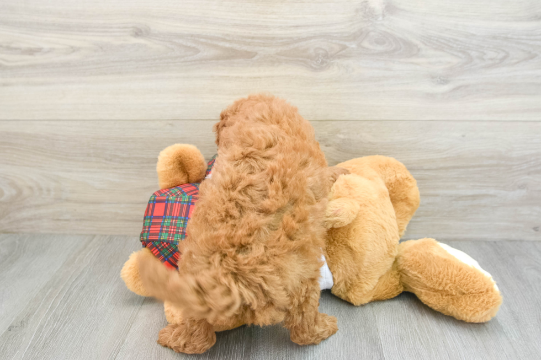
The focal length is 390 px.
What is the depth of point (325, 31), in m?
0.53
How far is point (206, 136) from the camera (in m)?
0.58
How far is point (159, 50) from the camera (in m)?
0.55
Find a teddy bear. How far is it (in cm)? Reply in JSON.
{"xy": [347, 240], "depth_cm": 47.5}
